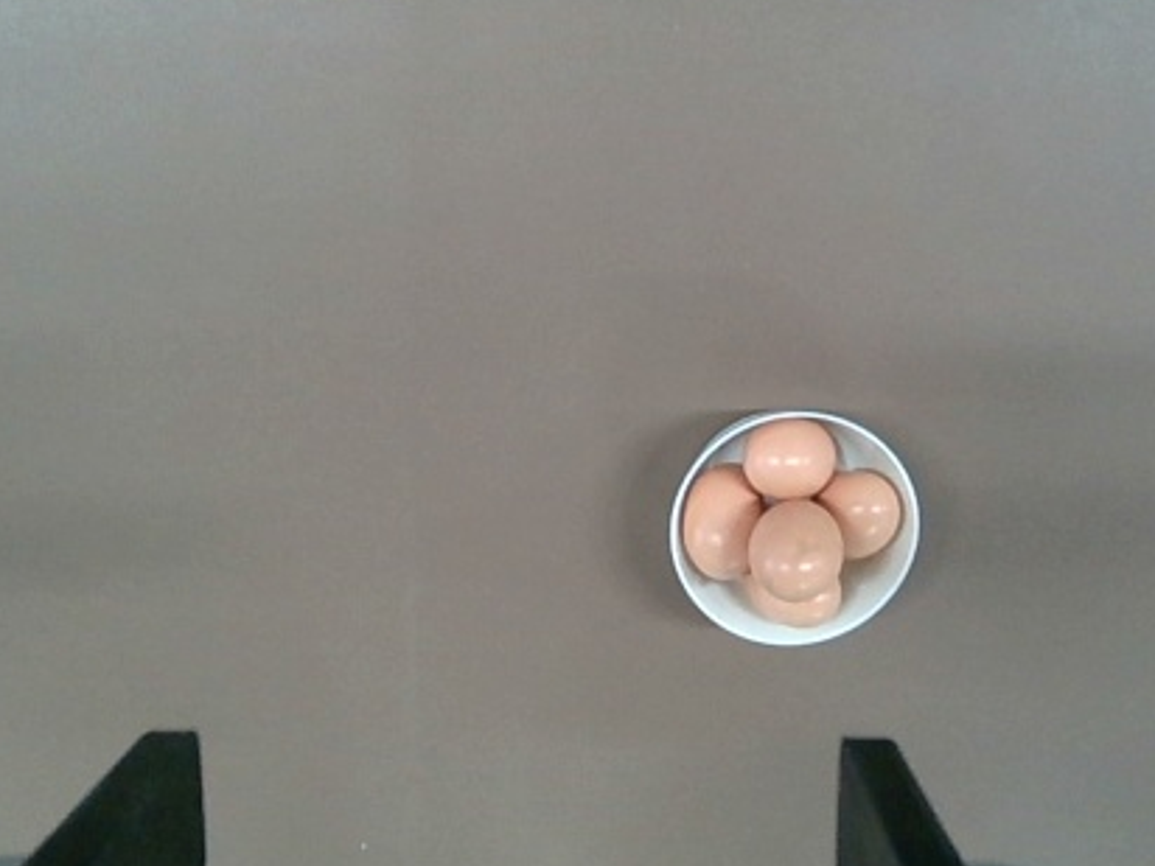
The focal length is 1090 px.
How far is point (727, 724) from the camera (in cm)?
58.7
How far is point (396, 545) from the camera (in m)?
0.563
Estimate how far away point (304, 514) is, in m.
0.559
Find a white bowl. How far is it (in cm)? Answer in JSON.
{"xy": [870, 578], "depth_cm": 52.9}
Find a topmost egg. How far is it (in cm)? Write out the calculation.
Position in the image: (791, 458)
Edges: (744, 458), (836, 458)
Size in pixels = 836 - 744 = 92 px
Real size ~ 4.4 cm
Depth = focal length * real size / size in pixels = 1090 * 4.4 / 92 = 52.1 cm
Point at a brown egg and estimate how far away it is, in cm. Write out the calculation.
Position in the image: (864, 503)
Edges: (845, 472), (882, 544)
Size in pixels = sqrt((882 - 845)**2 + (544 - 472)**2) = 81 px
Real size ~ 3.8 cm
Depth = focal length * real size / size in pixels = 1090 * 3.8 / 81 = 51.1 cm
